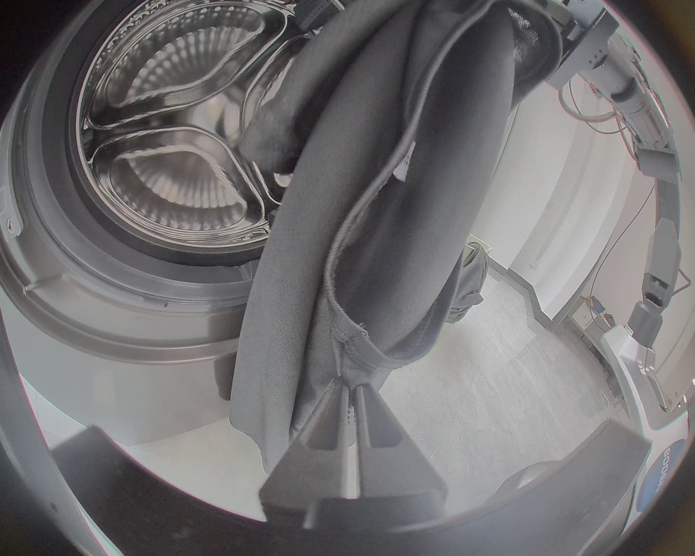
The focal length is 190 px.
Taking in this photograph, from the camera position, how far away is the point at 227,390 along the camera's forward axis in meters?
0.214

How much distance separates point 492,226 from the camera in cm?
176.5

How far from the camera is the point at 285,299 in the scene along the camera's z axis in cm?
8.0

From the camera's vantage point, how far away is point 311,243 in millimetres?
72

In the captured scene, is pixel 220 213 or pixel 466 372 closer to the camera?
pixel 220 213

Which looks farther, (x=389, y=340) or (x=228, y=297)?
(x=228, y=297)

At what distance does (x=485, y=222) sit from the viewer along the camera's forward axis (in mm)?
1792

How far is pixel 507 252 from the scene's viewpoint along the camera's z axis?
1.745 m

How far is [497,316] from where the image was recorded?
38.33 inches

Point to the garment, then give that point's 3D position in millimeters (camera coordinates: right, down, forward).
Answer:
[376,216], at (14, -28, 82)

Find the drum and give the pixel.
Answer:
(175, 144)

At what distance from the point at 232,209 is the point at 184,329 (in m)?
0.327

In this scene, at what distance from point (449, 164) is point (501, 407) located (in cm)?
80.5

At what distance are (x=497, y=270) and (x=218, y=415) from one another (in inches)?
103.83

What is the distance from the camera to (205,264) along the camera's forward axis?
0.166 metres

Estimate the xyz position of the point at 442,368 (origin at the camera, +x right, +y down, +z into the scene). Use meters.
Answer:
(0.317, 0.300, 0.547)

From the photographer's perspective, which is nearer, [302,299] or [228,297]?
[302,299]

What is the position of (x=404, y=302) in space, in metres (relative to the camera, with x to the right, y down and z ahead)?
(0.026, 0.011, 0.081)

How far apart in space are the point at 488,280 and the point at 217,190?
1.976 m
